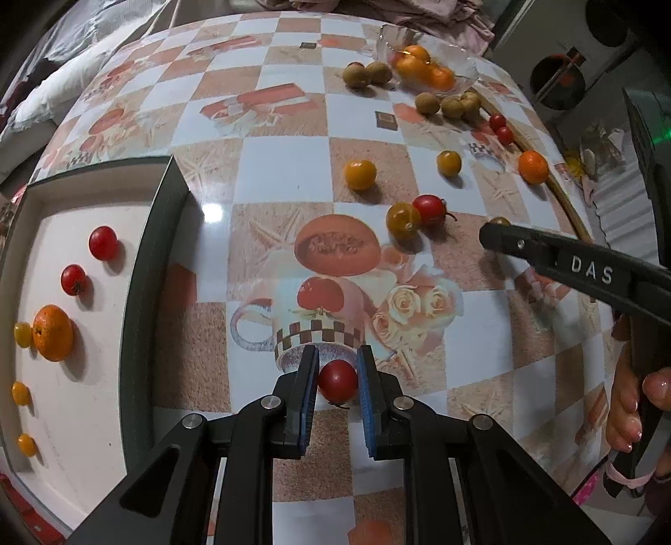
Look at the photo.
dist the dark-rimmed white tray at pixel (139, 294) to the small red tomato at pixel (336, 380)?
10.8 cm
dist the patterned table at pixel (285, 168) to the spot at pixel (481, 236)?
14.2 cm
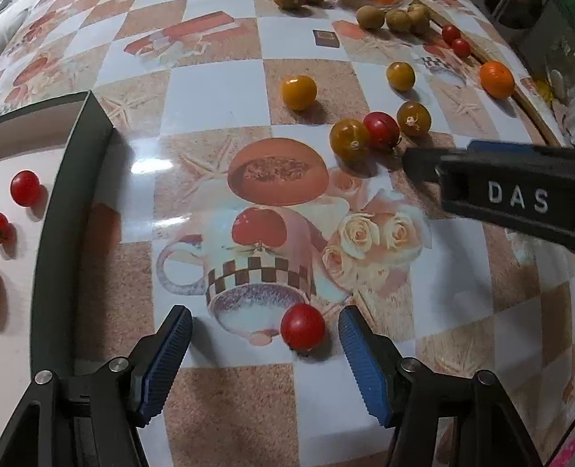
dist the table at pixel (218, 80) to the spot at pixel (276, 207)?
9.8 cm
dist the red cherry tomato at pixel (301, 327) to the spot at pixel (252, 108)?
12.6 cm
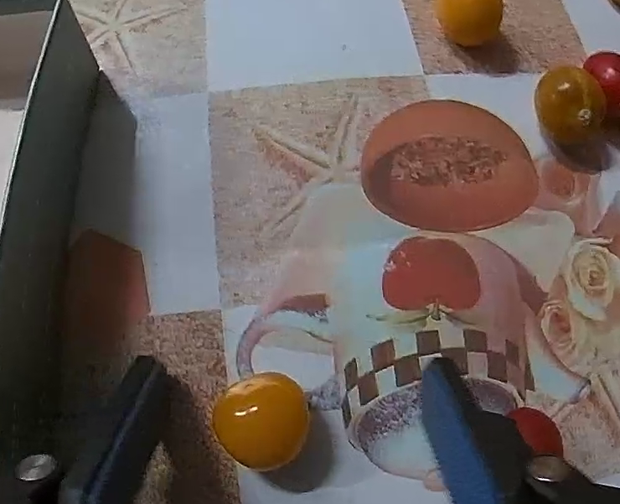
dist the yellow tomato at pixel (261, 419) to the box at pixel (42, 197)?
7.4 cm
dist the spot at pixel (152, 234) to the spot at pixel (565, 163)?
12.3 cm
